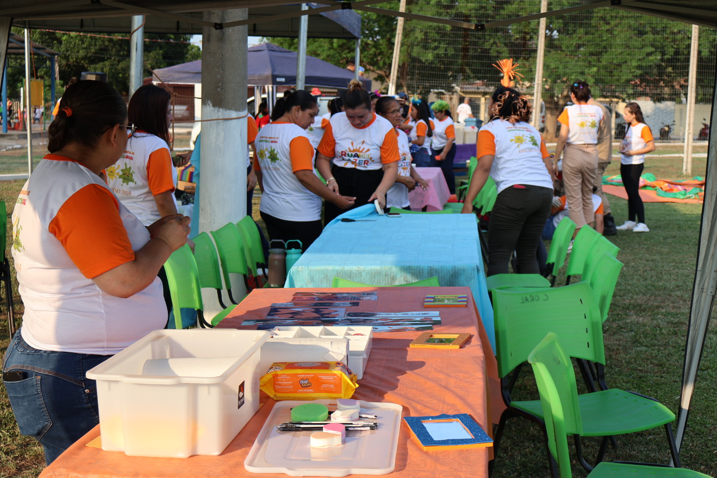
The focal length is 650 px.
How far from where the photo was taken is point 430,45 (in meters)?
14.9

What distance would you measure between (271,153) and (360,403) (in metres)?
2.93

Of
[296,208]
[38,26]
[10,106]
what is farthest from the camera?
[10,106]

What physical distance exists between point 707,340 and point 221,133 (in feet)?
11.4

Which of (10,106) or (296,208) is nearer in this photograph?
(296,208)

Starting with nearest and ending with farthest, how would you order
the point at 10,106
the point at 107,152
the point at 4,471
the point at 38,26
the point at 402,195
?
1. the point at 107,152
2. the point at 4,471
3. the point at 402,195
4. the point at 38,26
5. the point at 10,106

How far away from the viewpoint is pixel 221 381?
127 centimetres

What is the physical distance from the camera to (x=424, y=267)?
318 cm

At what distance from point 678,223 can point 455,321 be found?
7.35 metres

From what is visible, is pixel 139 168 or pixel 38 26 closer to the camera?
pixel 139 168

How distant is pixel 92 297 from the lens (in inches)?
66.6

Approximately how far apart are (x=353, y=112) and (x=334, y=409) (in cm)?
327

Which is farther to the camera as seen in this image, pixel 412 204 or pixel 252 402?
pixel 412 204

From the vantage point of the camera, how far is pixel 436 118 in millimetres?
10680

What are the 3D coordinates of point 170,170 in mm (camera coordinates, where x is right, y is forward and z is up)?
(-881, 3051, 320)

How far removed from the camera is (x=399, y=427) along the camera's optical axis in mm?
1447

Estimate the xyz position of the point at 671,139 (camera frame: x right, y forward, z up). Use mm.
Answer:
(12689, 26453, 4050)

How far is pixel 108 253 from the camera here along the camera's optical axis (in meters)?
1.58

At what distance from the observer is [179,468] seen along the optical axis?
126cm

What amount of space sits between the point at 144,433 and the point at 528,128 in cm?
363

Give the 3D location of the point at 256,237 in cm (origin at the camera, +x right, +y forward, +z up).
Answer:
(-65, 414, 1)

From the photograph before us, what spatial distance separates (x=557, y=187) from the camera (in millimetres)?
7793

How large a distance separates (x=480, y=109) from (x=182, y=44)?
68.9ft
